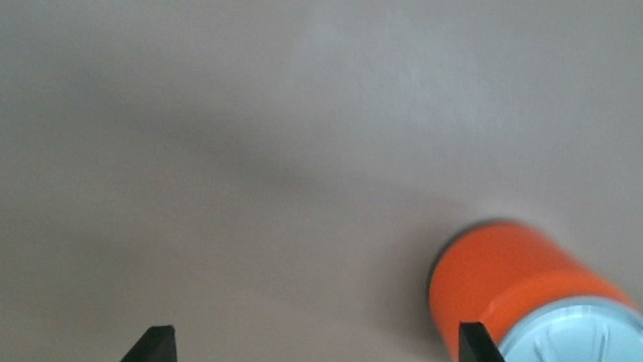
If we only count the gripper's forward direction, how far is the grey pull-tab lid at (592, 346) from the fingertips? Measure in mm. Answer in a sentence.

The grey pull-tab lid at (592, 346) lies ahead of the gripper tips, along the gripper axis, by 233 millimeters.

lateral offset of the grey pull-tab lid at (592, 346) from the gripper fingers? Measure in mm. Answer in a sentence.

For the fingers to line up with the grey pull-tab lid at (592, 346), the hand should shift 224 millimeters right.

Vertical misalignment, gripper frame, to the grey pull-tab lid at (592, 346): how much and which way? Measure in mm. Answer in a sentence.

For the arm to point straight at the grey pull-tab lid at (592, 346), its up/down shift in the gripper's own frame is 134 millimeters down.

